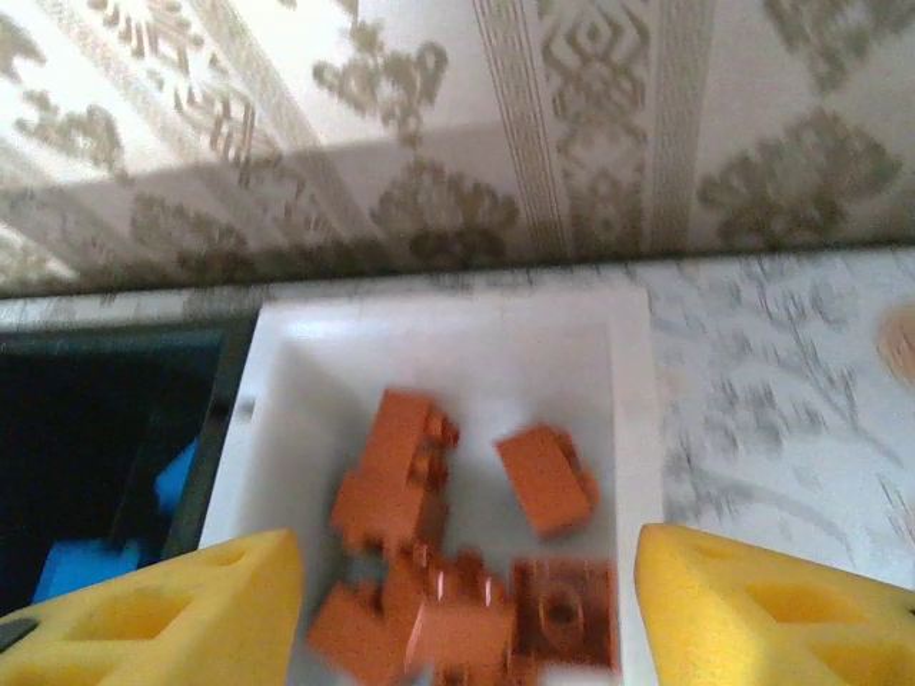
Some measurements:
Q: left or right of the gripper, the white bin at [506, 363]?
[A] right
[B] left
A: A
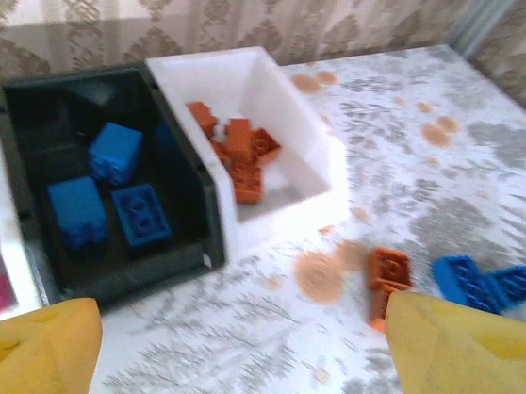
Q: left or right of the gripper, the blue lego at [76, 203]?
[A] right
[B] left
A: B
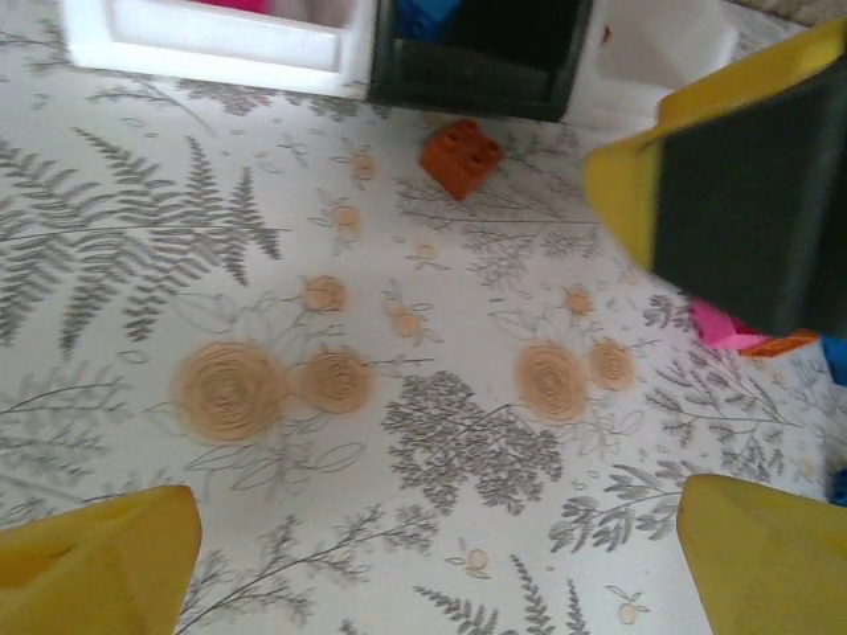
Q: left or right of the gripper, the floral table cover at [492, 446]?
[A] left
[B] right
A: B
